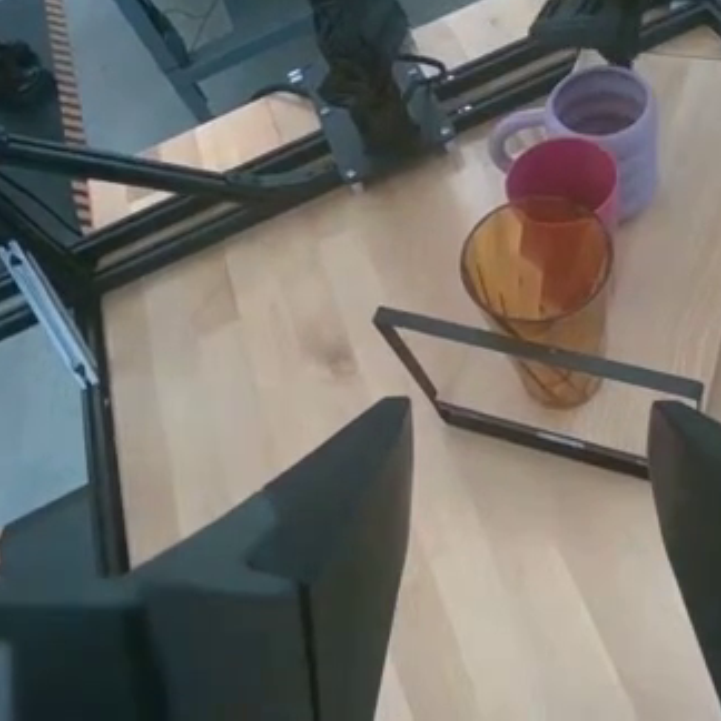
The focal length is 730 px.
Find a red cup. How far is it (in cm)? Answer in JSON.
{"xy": [566, 168], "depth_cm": 51.7}
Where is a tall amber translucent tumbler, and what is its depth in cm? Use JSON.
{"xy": [535, 261], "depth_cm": 49.3}
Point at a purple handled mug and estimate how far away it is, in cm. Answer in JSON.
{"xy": [599, 107], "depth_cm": 57.6}
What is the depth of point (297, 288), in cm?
71.7
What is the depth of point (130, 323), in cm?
74.1
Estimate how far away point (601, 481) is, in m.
0.56
